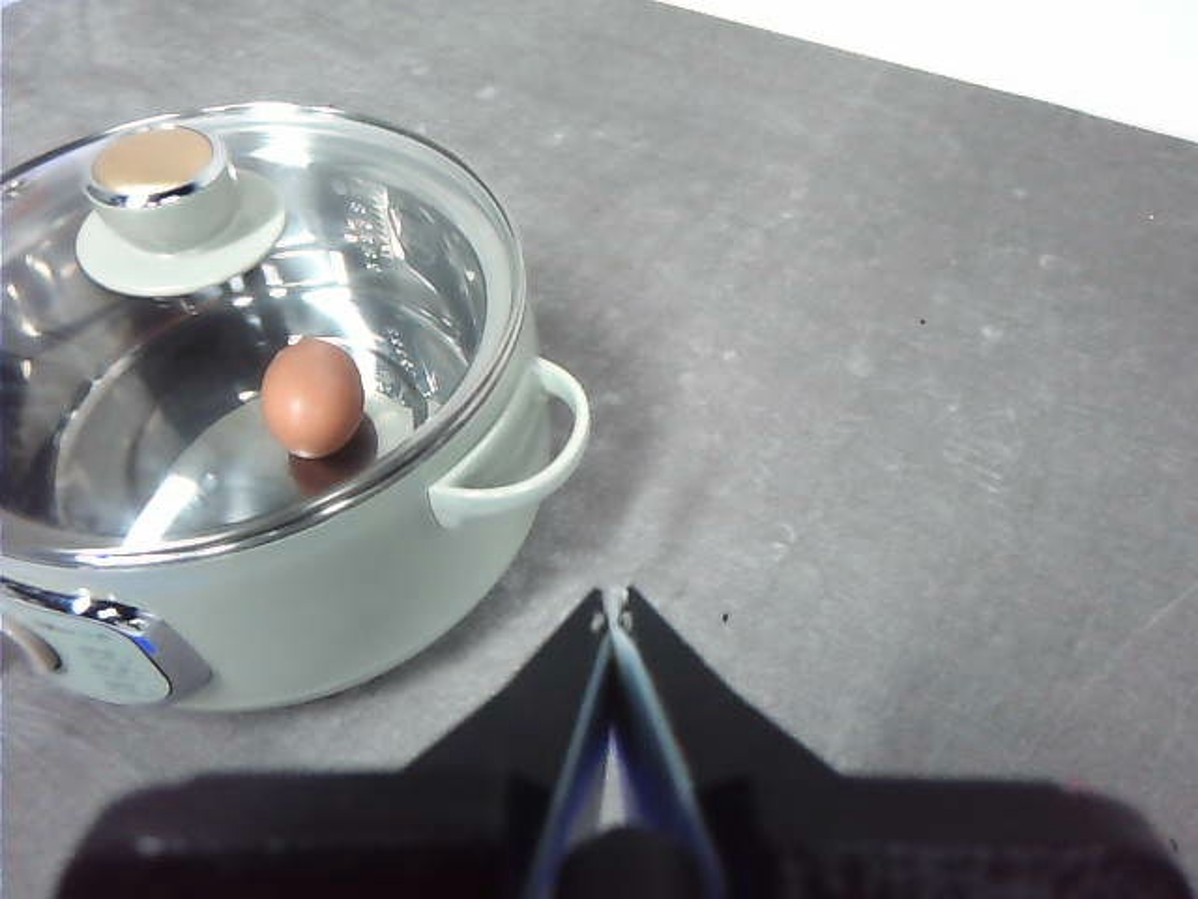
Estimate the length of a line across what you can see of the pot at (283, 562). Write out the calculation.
Actual span ≈ 26.1 cm
Edge pixels: (296, 103), (296, 703)
Span in the image = 703 - 103 = 600 px
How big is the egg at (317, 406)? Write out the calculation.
Actual span ≈ 5.0 cm
Edge pixels: (287, 346), (339, 450)
Span in the image = √((339 - 287)² + (450 - 346)²) = 116 px
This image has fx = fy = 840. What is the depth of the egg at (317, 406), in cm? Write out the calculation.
Distance from the camera = focal length · actual span / span in the image = 840 · 5.0 / 116 = 36.2 cm
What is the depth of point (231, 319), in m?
0.421
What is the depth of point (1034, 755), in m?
0.355
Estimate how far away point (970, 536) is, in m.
0.419
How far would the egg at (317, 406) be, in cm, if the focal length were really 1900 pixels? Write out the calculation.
Distance from the camera = focal length · actual span / span in the image = 1900 · 5.0 / 116 = 81.9 cm
